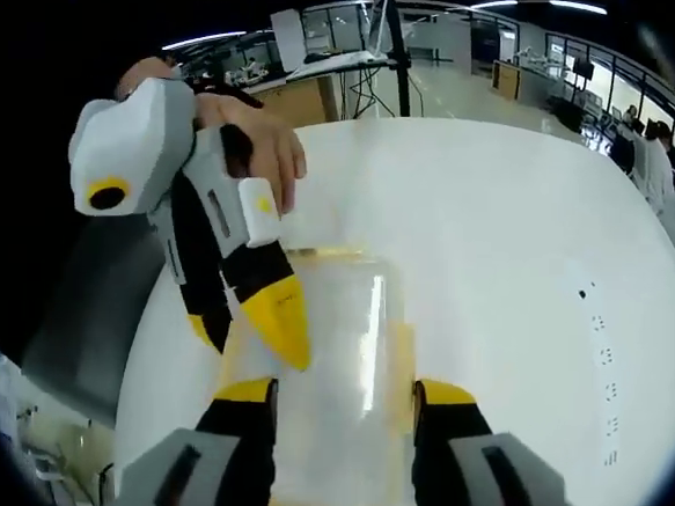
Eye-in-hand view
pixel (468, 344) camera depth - 181 mm
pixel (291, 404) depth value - 175 mm
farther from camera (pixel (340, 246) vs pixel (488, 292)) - pixel (340, 246)
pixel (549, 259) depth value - 214 mm
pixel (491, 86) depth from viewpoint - 3594 mm
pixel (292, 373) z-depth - 192 mm
